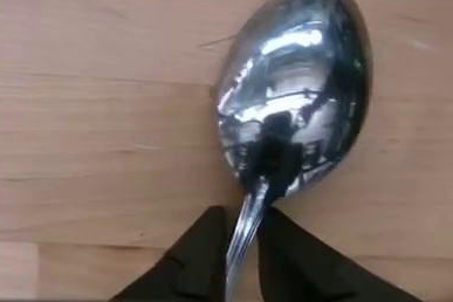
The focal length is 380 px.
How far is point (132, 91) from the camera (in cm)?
10.3
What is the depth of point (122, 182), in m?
0.104
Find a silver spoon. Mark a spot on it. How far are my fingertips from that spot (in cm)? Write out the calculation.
Where the fingertips would meet: at (246, 223), depth ≈ 10.9 cm
Silver spoon: at (297, 76), depth ≈ 9.0 cm
Forward = object depth − fingertip depth = 9.0 − 10.9 = -1.9 cm
Right of the fingertips ≈ 1.1 cm
Down from the fingertips ≈ -3.8 cm
Straight-line distance = √(forward² + right² + down²) = √((-1.9)² + 1.1² + (-3.8)²) = 4.4 cm
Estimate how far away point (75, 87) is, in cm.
10.2
